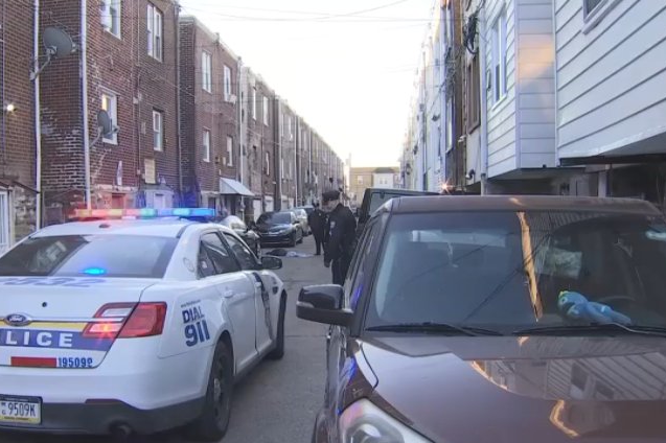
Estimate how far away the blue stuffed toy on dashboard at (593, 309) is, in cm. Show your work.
Edges: (557, 306), (630, 318)
Physical size ≈ 31.9 cm
Size in the image = √((630 - 557)² + (318 - 306)²) = 74 px
Focal length ≈ 670 px
Depth = focal length × physical size / size in the image = 670 × 31.9 / 74 = 288.8 cm
